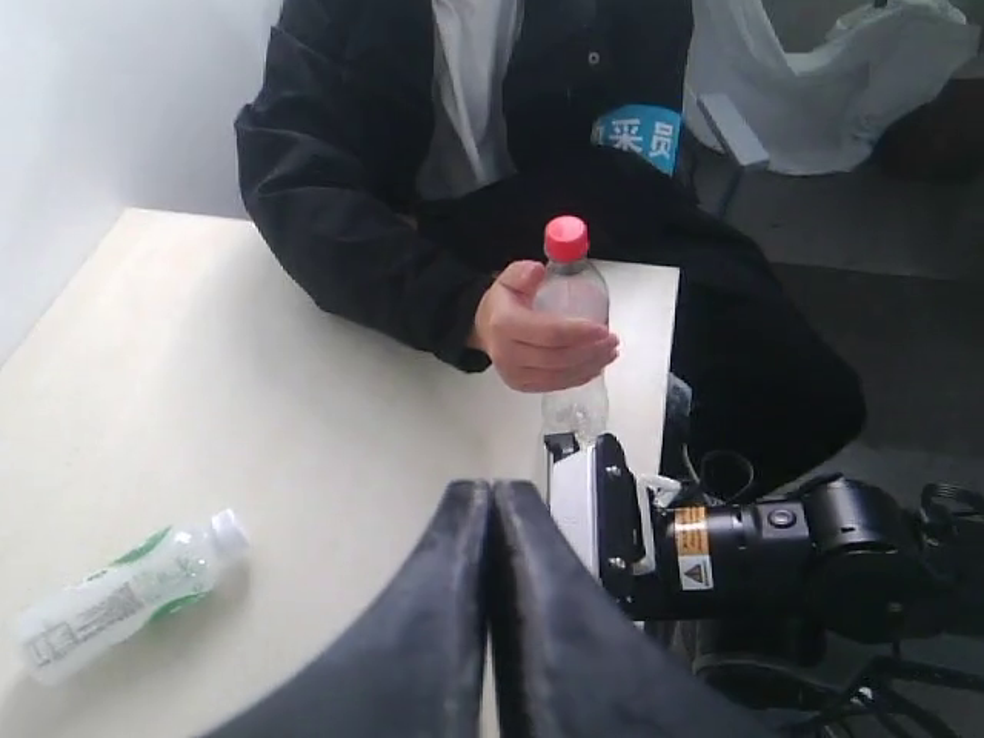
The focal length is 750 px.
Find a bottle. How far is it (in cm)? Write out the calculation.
Pixel: (176, 568)
Edges: (114, 563), (148, 621)
Size in the image = sqrt((148 - 114)^2 + (621 - 563)^2) = 67 px
Physical size: about 5.2 cm
Distance = focal length * physical size / size in the image = 750 * 5.2 / 67 = 58.2 cm
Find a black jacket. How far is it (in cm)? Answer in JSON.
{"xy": [335, 131], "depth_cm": 75.1}
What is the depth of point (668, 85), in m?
0.836
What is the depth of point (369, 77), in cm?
74.8
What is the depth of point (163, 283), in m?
0.877
